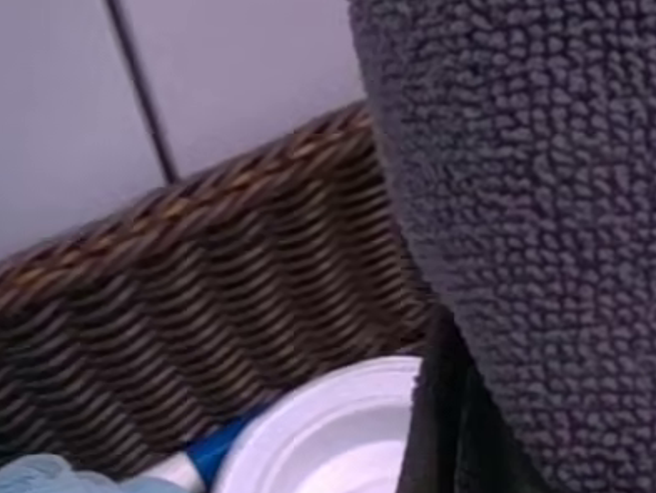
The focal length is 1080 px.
Input: The spot at pixel (30, 146) from the spot at pixel (284, 378), distance?
A. 36.8 centimeters B. 22.4 centimeters C. 13.6 centimeters D. 60.5 centimeters
Output: C.
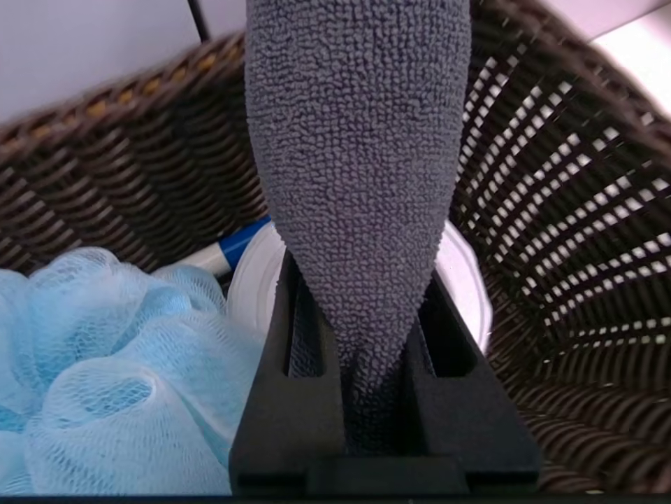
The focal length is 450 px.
Input: The blue-and-white tube at pixel (225, 252) from the white round lid at pixel (249, 290), distance?
A. 4.7 centimeters B. 2.8 centimeters
Output: A.
